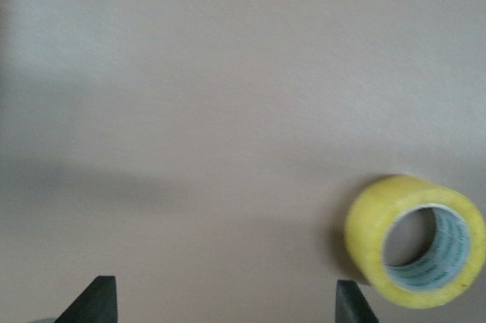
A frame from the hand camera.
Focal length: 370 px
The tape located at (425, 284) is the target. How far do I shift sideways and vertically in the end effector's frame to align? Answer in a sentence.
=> To line the gripper up with the tape located at (425, 284) in its own frame, it should move 170 mm to the right and 67 mm down.
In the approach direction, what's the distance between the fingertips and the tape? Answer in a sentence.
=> Only counting the approach direction, the tape is forward of the fingertip plane by 168 mm.
